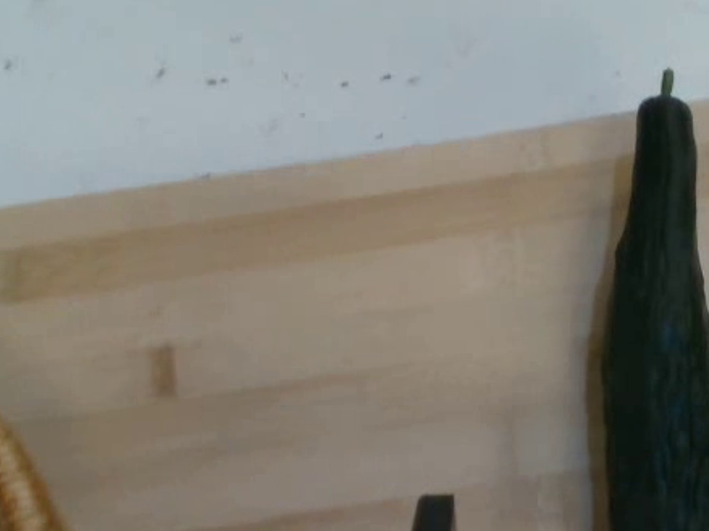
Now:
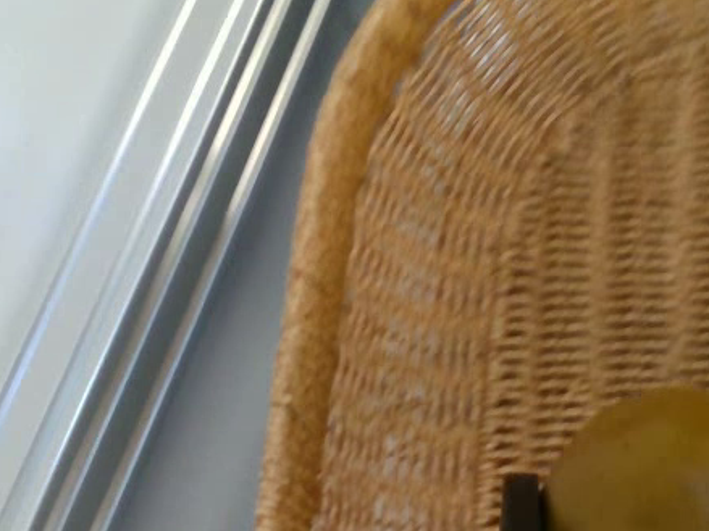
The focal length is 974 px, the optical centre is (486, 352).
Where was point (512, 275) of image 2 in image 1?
out of view
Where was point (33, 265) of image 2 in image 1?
out of view
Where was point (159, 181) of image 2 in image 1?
out of view
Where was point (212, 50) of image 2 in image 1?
out of view
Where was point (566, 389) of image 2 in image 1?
out of view
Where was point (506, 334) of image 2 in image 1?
out of view
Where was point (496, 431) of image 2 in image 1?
out of view
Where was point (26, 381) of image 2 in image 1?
out of view
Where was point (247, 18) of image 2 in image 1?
out of view
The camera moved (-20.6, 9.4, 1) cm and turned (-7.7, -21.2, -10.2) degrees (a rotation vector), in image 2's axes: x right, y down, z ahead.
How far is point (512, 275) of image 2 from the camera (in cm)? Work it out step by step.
Same point in image 1: out of view, so can't triangulate
Estimated depth ≈ 36.1 cm
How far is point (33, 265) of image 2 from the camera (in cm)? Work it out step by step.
Same point in image 1: out of view, so can't triangulate
Estimated depth ≈ 49.7 cm
